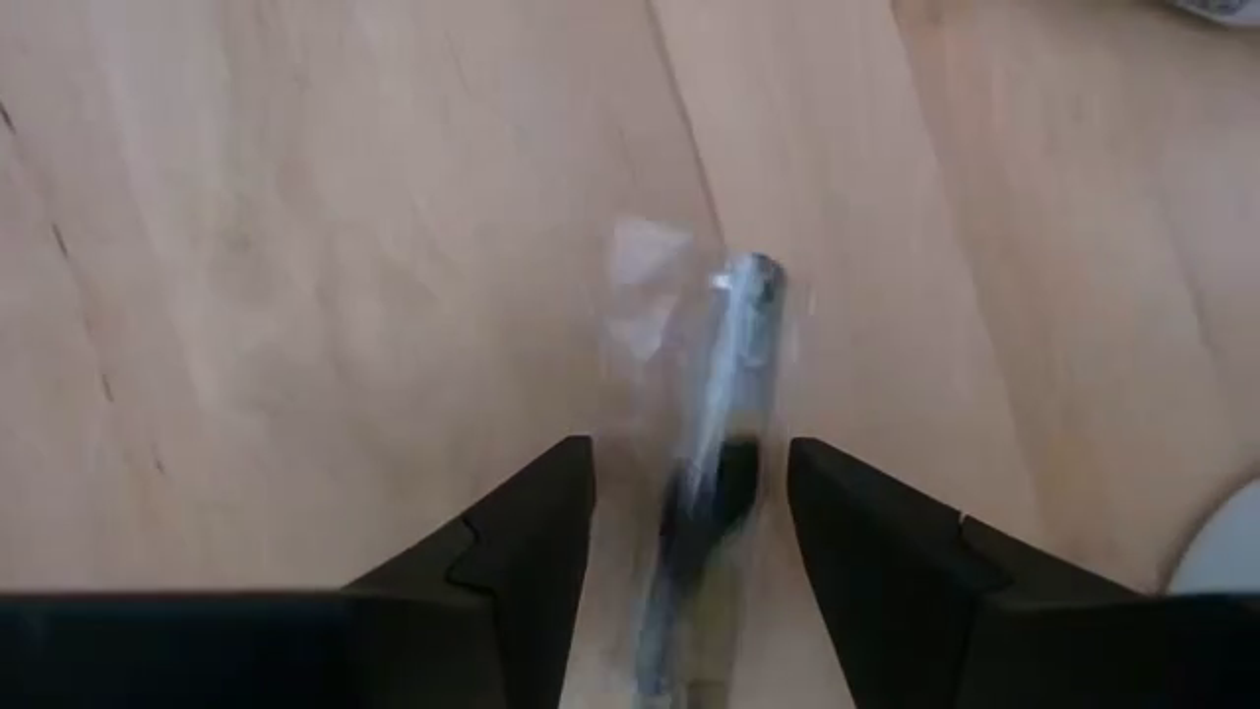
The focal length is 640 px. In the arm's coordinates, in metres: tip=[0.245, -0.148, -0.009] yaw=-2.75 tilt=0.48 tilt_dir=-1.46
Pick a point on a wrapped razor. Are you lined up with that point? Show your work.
Wrapped razor: pixel (719, 426)
Where the gripper would land: (694, 471)
Error right in the picture: about 0.004 m
Error up in the picture: about 0.007 m
Picture right, in the arm's axes = (cos(yaw), sin(yaw)) = (cos(-2.75), sin(-2.75)) = (-0.924, -0.382)
Picture up, in the arm's axes = (-sin(yaw), cos(yaw)) = (0.382, -0.924)
Move = error right * picture right + error up * picture up = 0.004 * (-0.924, -0.382) + 0.007 * (0.382, -0.924) = (-0.001, -0.008) m
New position = tip + move = (0.245, -0.148) + (-0.001, -0.008) = (0.244, -0.156) m
Distance to move = sqrt((-0.001)^2 + (-0.008)^2) = 0.008 m
Lined up (within 0.02 m)? 0.008 < 0.02, so yes
